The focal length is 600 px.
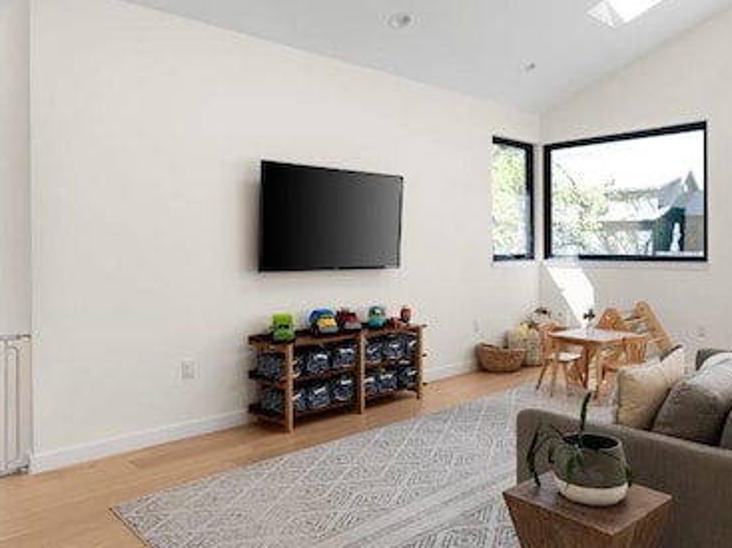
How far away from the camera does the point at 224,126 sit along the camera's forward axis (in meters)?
4.26

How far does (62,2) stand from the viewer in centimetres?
358

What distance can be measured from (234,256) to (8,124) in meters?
1.65

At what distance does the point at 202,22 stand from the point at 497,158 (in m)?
3.49

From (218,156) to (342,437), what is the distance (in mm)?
2110

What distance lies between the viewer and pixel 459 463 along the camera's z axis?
3.62 meters

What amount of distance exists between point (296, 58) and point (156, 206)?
1.61 meters

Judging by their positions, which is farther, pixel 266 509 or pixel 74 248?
pixel 74 248

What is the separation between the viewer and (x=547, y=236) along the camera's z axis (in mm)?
6836

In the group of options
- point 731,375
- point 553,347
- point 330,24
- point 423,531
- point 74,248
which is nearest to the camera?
point 731,375

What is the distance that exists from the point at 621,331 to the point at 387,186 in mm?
2395

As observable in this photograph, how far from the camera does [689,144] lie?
5.58 metres

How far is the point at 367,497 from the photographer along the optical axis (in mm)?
3170

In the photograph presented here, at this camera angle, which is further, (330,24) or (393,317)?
(393,317)

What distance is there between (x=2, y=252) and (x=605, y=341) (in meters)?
4.38

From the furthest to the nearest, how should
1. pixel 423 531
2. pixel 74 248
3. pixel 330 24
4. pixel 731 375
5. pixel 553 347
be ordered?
1. pixel 553 347
2. pixel 330 24
3. pixel 74 248
4. pixel 423 531
5. pixel 731 375

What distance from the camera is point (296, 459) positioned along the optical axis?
3.72 metres

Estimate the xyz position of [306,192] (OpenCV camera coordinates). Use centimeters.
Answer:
(-45, -63, 458)

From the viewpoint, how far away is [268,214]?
14.4 feet

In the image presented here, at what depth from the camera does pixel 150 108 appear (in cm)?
393

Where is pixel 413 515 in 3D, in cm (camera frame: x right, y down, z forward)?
(23, 115, 295)

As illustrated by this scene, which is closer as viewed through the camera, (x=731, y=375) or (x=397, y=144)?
(x=731, y=375)

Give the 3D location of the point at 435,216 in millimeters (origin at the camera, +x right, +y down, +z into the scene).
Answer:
(670, -557, 5710)
